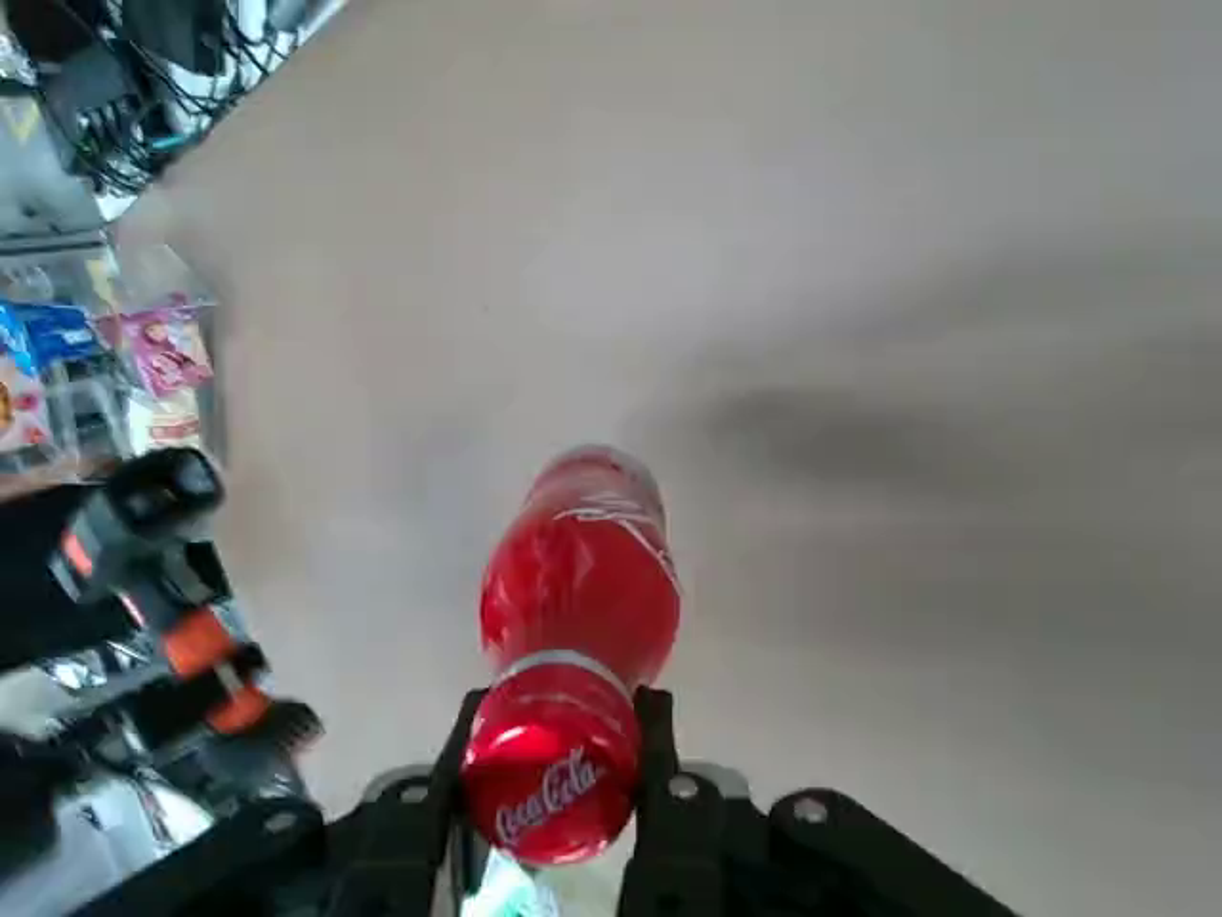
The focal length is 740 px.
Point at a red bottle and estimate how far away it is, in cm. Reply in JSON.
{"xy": [583, 612], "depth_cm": 16.4}
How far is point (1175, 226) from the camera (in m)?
0.34
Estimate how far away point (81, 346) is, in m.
0.99
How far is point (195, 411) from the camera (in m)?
1.13
